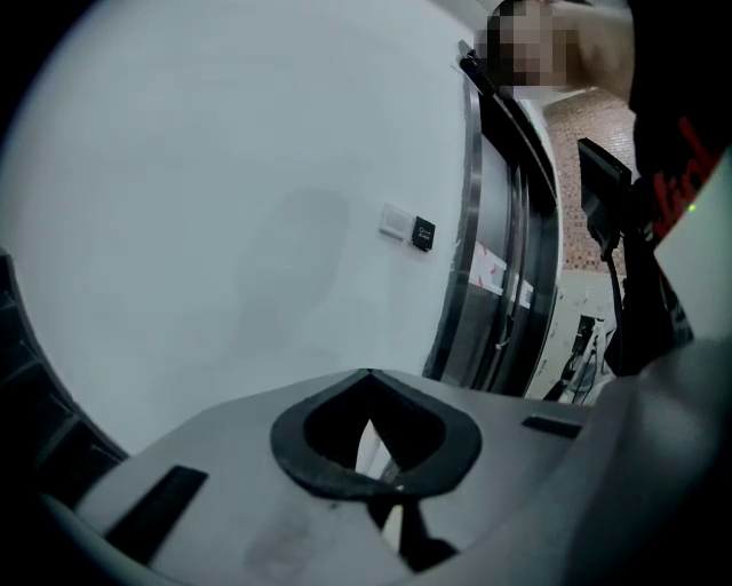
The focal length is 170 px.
* **closer one (the surface at (498, 355), the surface at (232, 345)):** The surface at (232, 345)
* **closer one (the surface at (451, 173), the surface at (279, 172)):** The surface at (279, 172)
* **closer one (the surface at (252, 172), the surface at (504, 275)):** The surface at (252, 172)
* **the surface at (387, 338) depth from viewpoint:** 20 in
* **direct distance the surface at (498, 355)–the surface at (232, 345):** 69 in
* **straight-line distance the surface at (387, 338) to the surface at (279, 172):** 21 in
